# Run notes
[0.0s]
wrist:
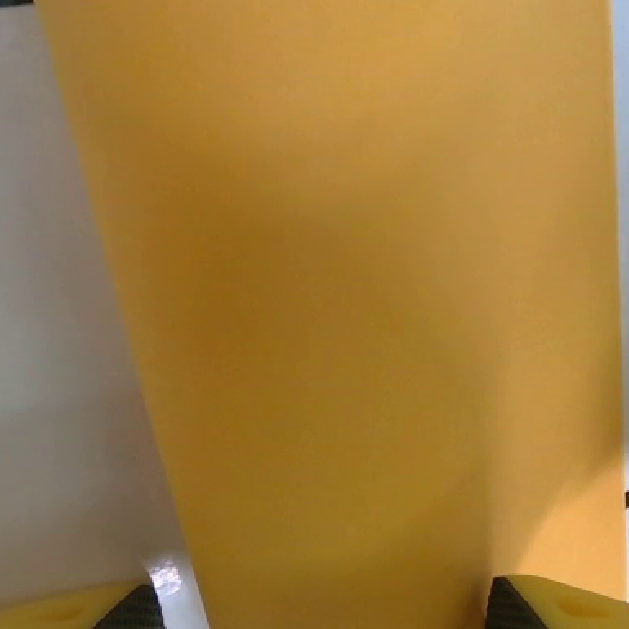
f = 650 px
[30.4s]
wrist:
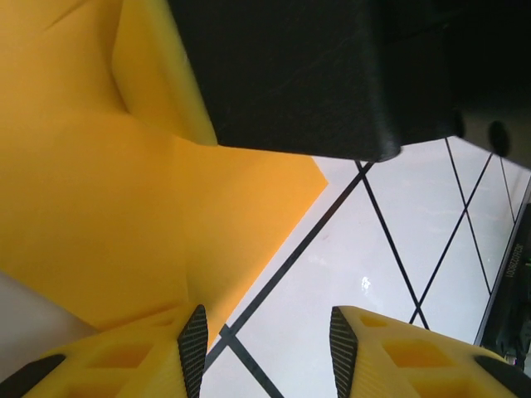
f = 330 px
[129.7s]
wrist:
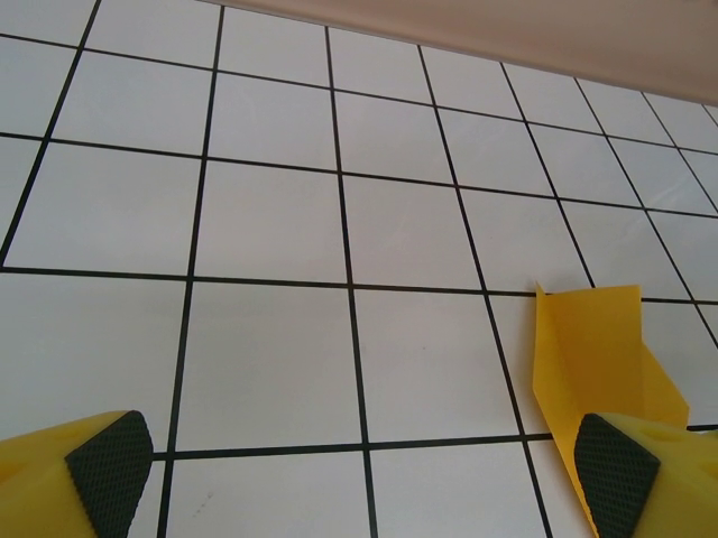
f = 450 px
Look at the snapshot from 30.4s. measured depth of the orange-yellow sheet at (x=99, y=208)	9 cm.
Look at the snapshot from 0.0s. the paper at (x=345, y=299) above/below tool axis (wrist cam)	4 cm up.
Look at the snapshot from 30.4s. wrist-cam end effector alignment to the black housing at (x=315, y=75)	1 cm right, 7 cm up.
